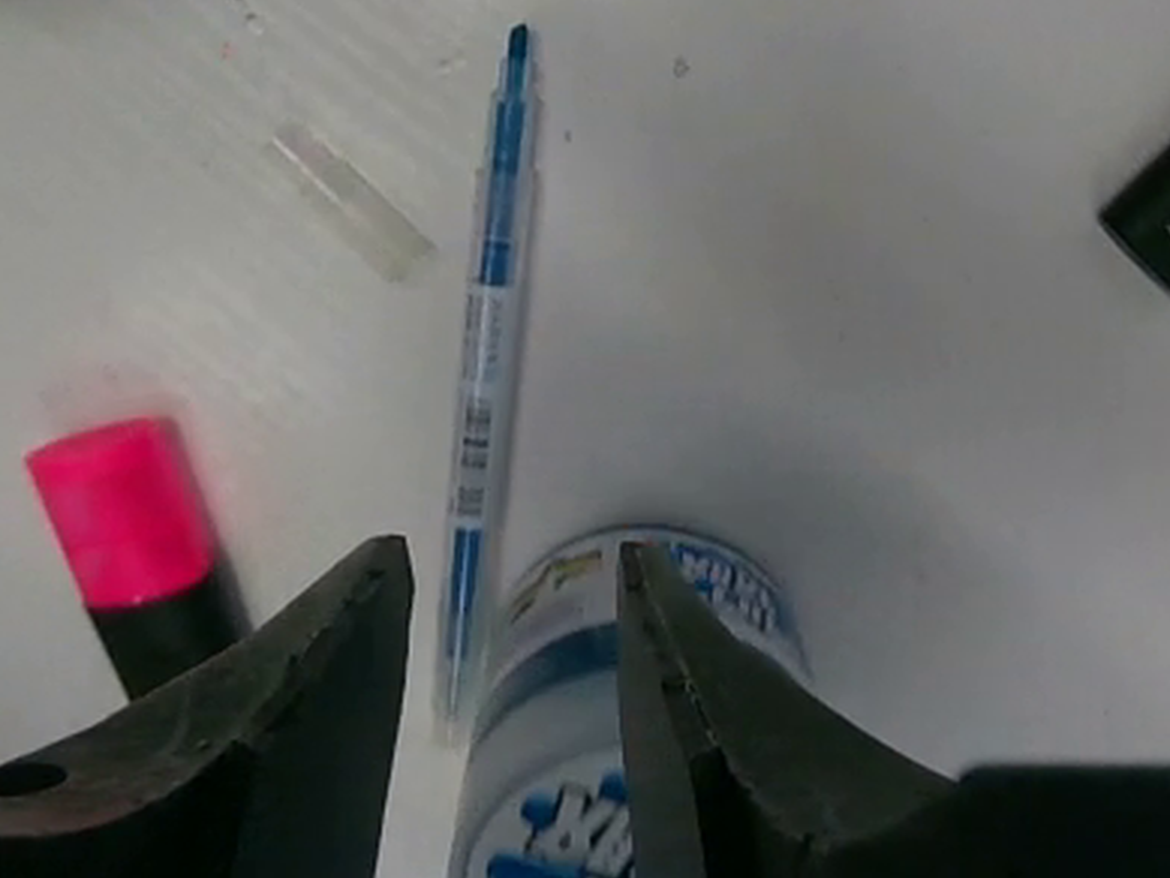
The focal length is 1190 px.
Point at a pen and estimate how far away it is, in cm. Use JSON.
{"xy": [482, 350], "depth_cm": 22.4}
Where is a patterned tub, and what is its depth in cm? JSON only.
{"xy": [557, 855], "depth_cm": 17.8}
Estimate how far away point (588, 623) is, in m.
0.201
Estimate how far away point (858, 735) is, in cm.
8.6
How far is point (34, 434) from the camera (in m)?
0.234
